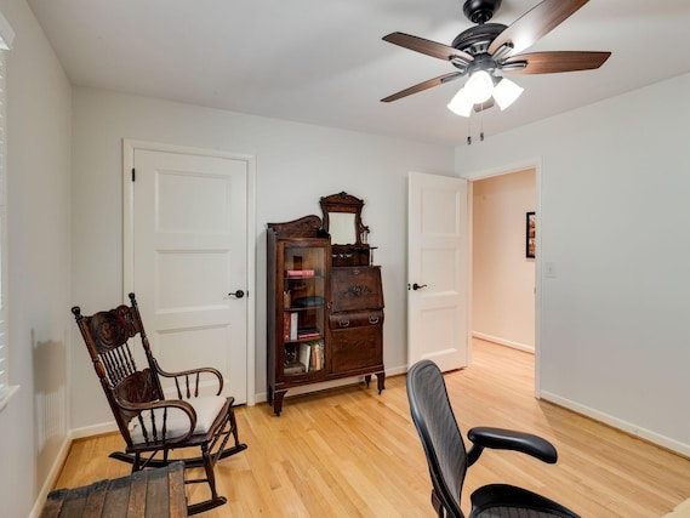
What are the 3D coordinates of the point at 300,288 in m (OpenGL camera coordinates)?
(-0.38, -0.25, -3.10)

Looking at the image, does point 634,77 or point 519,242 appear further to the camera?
point 519,242

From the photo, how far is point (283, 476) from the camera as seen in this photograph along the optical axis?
84.2 inches

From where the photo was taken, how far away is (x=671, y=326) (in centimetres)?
241

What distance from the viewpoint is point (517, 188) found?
15.7ft

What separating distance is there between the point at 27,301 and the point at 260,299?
5.30 ft

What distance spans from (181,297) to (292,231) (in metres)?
1.04

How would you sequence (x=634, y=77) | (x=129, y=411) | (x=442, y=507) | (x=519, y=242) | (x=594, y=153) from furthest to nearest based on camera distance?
(x=519, y=242)
(x=594, y=153)
(x=634, y=77)
(x=129, y=411)
(x=442, y=507)

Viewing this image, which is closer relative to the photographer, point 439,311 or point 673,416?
point 673,416

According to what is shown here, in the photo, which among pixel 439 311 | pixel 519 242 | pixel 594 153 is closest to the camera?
pixel 594 153

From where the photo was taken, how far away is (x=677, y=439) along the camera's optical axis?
93.7 inches

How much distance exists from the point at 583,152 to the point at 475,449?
2.60m

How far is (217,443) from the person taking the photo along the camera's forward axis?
2.54 meters

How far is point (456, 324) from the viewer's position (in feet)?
12.9

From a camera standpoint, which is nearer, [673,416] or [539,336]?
[673,416]

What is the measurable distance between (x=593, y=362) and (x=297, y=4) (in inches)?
125

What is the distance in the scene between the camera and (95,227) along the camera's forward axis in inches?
101

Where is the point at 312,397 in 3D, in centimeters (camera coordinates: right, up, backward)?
(-29, -124, -327)

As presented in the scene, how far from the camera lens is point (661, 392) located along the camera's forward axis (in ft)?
8.09

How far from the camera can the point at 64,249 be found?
7.75 feet

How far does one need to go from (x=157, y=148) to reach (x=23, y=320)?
1.55 meters

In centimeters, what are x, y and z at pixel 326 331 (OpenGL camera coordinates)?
(-15, -62, -310)

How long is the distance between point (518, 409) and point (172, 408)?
8.57 feet
